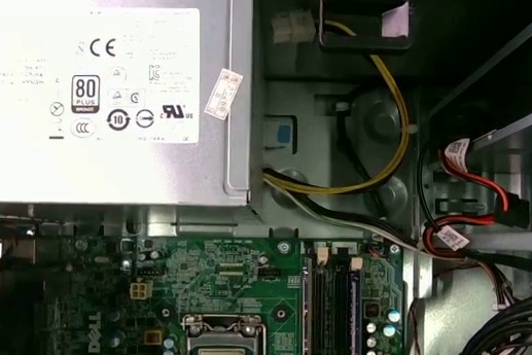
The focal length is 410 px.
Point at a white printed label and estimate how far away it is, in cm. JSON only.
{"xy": [218, 106], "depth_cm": 12.6}
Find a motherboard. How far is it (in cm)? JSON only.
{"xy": [173, 335], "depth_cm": 26.4}
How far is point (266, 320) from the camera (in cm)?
26.7
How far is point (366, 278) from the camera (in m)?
0.27
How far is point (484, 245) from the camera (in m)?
0.19
